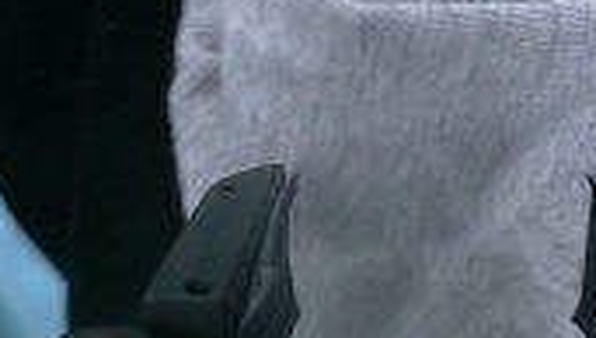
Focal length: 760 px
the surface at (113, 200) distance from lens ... 14.2 centimetres
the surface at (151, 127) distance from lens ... 14.3 centimetres
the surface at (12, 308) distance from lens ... 15.5 centimetres
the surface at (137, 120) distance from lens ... 14.3 centimetres
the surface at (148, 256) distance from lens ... 14.0 centimetres
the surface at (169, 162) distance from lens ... 14.3 centimetres
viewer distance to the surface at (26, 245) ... 15.7 centimetres
